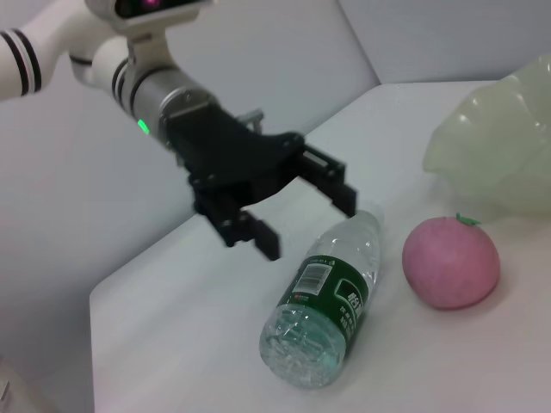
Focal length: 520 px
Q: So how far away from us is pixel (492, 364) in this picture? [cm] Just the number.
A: 31.1
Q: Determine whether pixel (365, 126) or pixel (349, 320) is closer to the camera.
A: pixel (349, 320)
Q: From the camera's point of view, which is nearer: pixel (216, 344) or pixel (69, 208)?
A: pixel (216, 344)
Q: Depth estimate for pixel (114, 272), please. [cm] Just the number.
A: 84.1
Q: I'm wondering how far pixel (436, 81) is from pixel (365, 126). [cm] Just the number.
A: 12.5
